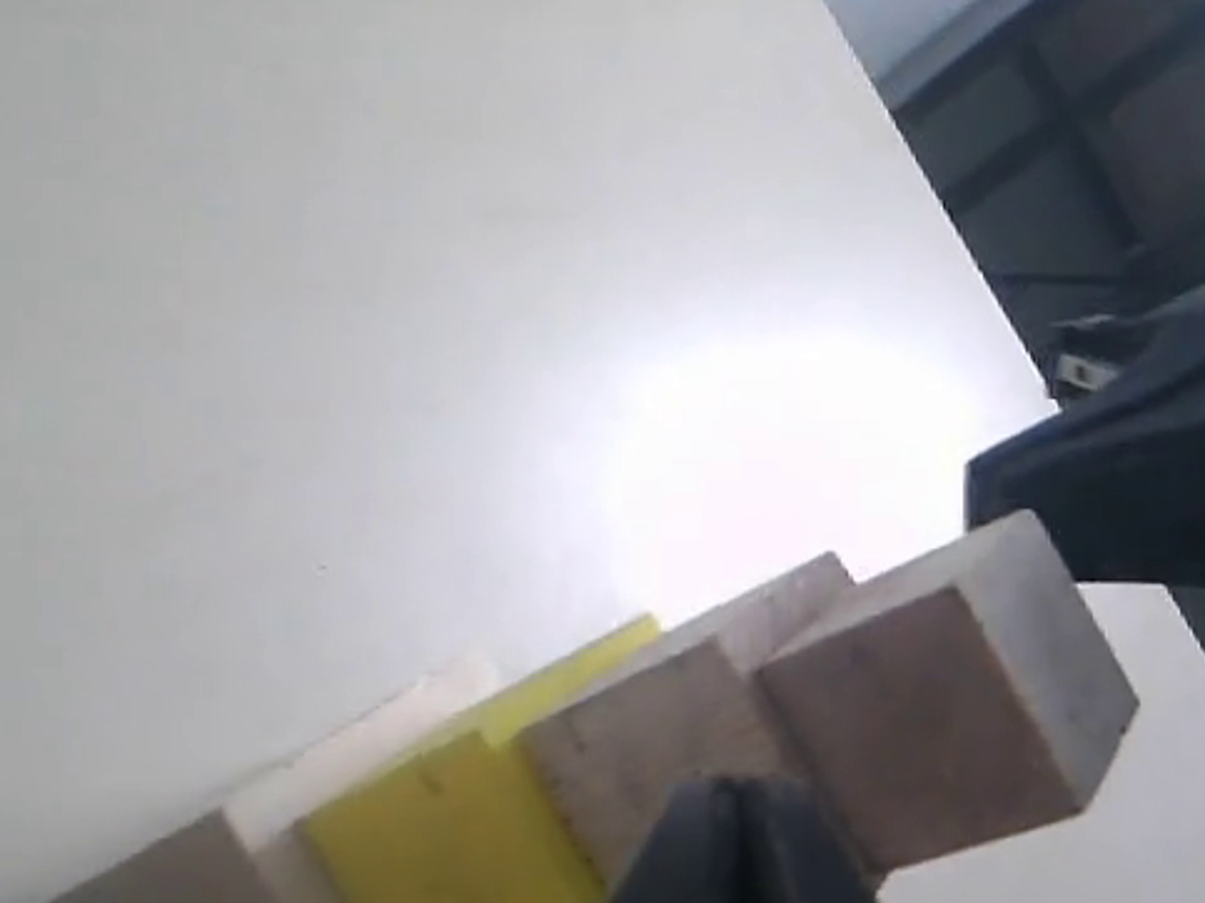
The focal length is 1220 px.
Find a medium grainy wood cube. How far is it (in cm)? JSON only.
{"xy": [954, 704], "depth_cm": 18.2}
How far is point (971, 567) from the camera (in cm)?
18.3
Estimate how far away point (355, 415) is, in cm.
40.7
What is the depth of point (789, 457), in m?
0.606
